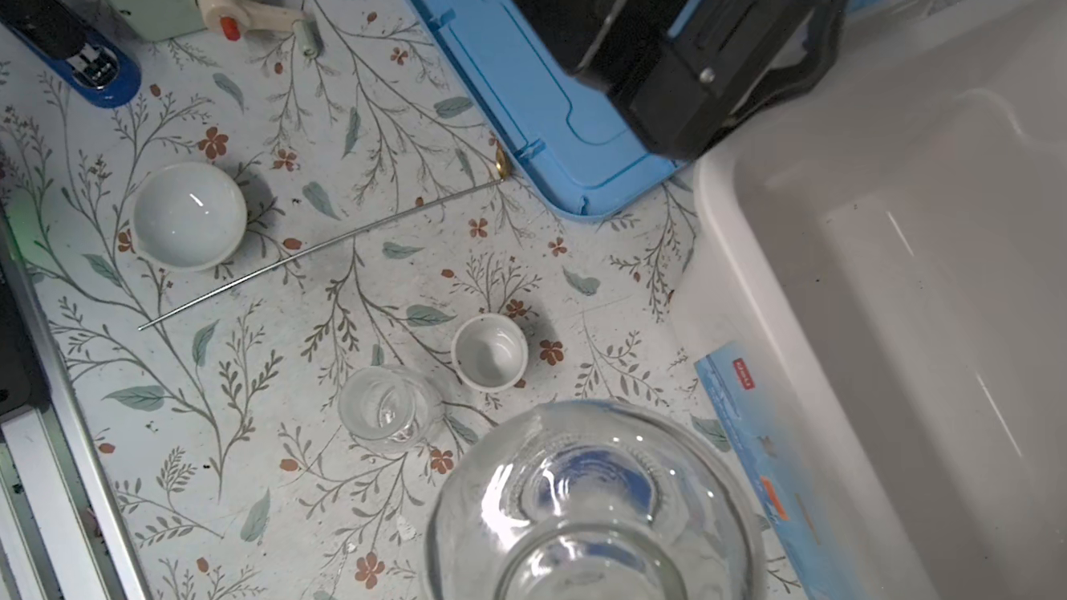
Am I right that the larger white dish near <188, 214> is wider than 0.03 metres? yes
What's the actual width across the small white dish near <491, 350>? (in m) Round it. 0.05 metres
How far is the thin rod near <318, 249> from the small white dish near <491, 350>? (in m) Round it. 0.13 metres
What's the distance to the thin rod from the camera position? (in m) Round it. 0.35 metres
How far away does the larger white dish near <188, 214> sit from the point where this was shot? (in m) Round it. 0.33 metres
